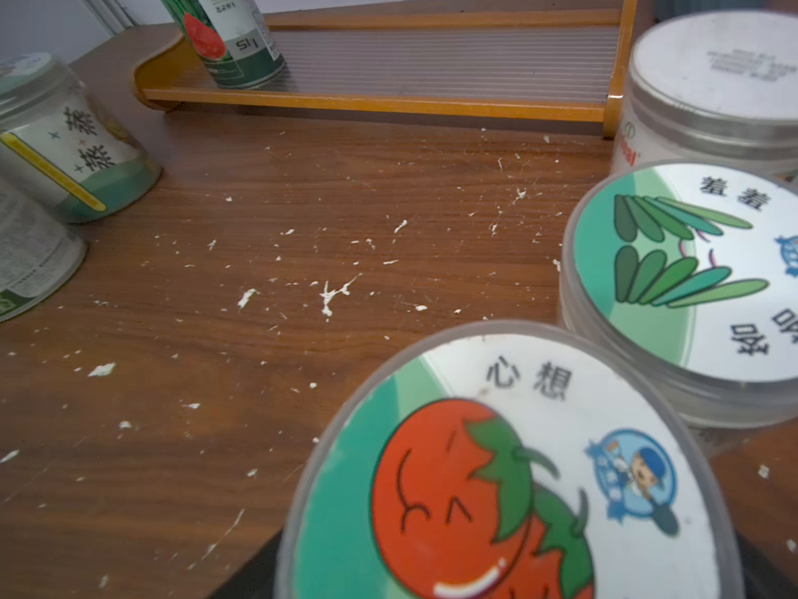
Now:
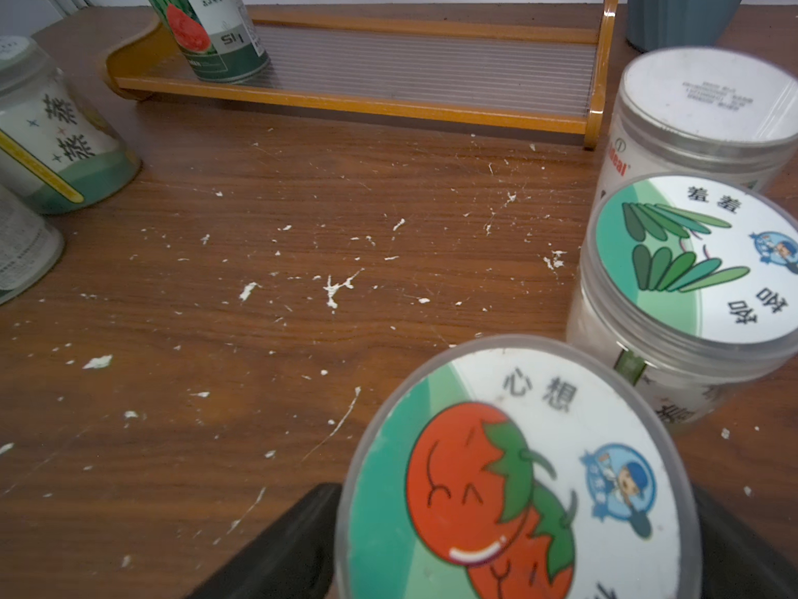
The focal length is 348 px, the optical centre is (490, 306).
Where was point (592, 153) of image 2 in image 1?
[611, 142]
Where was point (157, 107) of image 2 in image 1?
[181, 116]
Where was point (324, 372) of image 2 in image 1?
[313, 385]
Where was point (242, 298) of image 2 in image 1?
[240, 305]
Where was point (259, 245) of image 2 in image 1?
[261, 250]
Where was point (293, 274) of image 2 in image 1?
[291, 280]
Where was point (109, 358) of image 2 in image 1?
[112, 366]
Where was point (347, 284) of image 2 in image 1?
[344, 290]
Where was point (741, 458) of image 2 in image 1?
[783, 504]
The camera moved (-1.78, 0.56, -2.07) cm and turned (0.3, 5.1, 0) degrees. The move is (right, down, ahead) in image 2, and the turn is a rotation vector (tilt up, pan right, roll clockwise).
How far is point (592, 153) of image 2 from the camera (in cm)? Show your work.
In image 1: (611, 142)
Lens distortion: small, but non-square pixels can throw off triangulation
Estimated depth ≈ 30.8 cm
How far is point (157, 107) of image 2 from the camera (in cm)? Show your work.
In image 1: (181, 116)
Lens distortion: small, but non-square pixels can throw off triangulation
Estimated depth ≈ 38.4 cm
